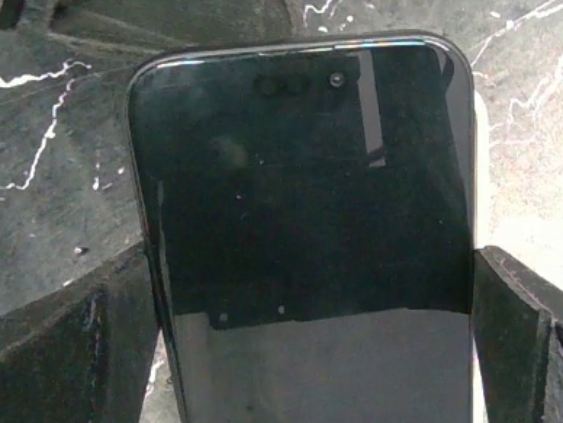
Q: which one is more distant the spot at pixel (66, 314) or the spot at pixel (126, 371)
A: The spot at pixel (126, 371).
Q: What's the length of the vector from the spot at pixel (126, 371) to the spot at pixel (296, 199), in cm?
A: 4.8 centimeters.
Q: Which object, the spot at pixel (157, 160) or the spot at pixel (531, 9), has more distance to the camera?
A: The spot at pixel (531, 9).
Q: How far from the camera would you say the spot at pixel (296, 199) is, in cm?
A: 13.6 centimeters.
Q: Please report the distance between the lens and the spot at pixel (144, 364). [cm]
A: 13.8 centimeters.
